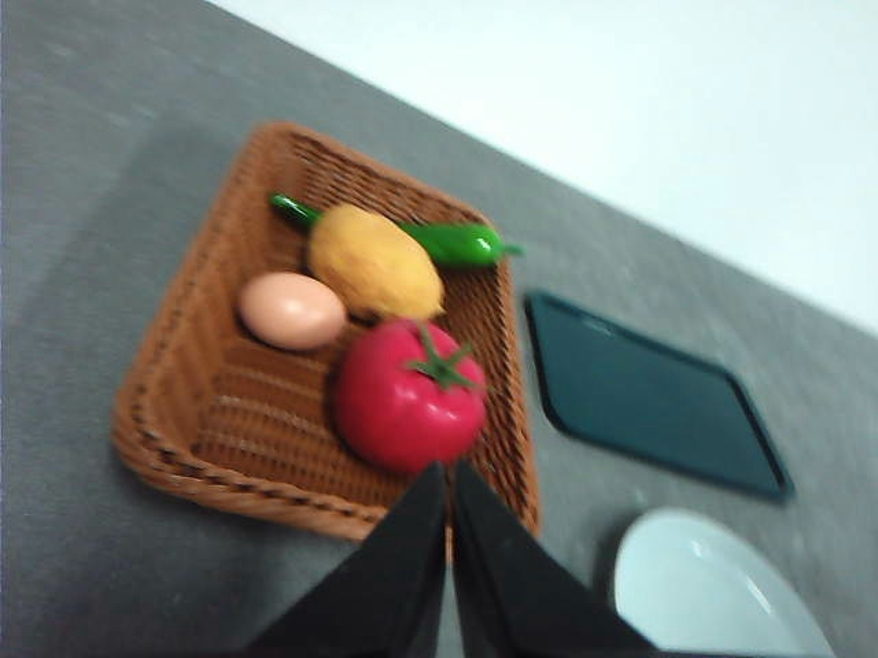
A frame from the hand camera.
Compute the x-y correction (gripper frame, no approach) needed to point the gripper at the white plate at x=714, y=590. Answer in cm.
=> Right 17.7cm, down 24.2cm.
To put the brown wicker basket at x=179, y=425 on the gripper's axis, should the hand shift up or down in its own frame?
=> Down.
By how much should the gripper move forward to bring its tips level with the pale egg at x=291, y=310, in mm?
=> 214mm.
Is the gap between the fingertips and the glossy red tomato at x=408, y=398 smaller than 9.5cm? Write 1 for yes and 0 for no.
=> 0
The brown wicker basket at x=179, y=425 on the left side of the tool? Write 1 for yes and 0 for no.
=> 1
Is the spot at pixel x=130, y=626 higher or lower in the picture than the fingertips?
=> Lower.
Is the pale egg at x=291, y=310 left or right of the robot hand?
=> Left.
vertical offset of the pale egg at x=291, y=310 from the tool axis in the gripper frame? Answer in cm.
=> Down 3.7cm.
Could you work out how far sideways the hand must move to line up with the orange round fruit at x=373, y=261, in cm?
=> Left 4.6cm.
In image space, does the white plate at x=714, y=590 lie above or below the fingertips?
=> Below.
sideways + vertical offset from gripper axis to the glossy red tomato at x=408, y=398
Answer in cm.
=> Left 2.1cm, down 6.4cm.
